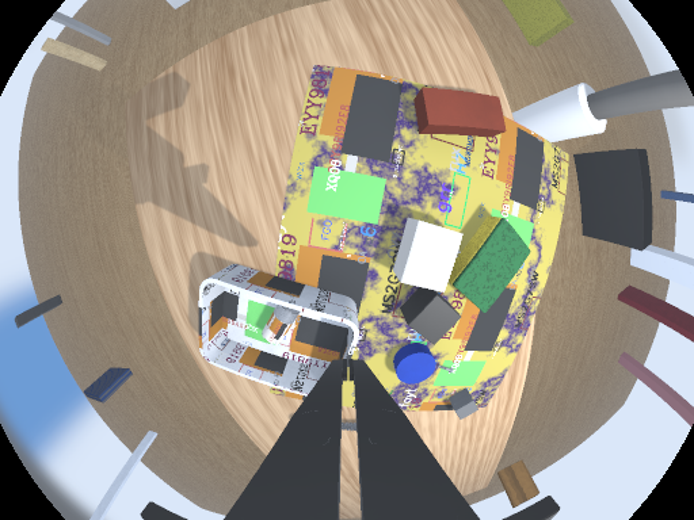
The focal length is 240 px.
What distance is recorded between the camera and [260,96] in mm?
215

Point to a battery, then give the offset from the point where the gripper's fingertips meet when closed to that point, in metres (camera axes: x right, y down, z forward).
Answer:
(279, 324), offset (-0.073, 0.013, 0.122)

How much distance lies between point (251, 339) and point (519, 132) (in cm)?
44.0

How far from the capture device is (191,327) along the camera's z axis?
0.932ft

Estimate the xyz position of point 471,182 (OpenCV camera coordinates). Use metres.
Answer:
(0.141, -0.088, 0.236)

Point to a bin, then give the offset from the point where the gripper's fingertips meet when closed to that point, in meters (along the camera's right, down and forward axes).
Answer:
(247, 317), offset (-0.124, 0.015, 0.149)

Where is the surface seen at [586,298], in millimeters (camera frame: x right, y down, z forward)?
(1715, 277, 1077)

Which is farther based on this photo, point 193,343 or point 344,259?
point 193,343

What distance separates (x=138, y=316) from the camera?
3.673 ft

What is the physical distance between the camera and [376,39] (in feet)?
0.64

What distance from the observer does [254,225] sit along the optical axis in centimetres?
25.1

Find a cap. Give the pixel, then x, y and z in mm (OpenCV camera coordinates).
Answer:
[414,363], at (82, 127, 265)

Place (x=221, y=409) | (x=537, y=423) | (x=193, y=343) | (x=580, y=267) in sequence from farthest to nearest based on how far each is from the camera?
(x=537, y=423) → (x=221, y=409) → (x=580, y=267) → (x=193, y=343)

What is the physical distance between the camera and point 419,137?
226 millimetres

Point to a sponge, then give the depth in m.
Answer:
(488, 262), 0.221 m

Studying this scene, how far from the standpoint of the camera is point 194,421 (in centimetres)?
134.9

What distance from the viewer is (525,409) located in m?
1.31

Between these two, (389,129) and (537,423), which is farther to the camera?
(537,423)

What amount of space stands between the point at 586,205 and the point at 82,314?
12.974ft

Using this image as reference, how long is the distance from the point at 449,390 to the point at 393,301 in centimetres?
18.9

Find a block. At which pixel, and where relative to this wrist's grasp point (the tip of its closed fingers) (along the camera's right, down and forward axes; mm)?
(426,255), offset (72, -61, 88)

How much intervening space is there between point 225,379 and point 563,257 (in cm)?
164.9

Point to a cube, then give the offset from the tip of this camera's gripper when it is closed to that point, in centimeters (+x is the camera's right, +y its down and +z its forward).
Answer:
(430, 314), offset (8.4, -0.1, 10.3)
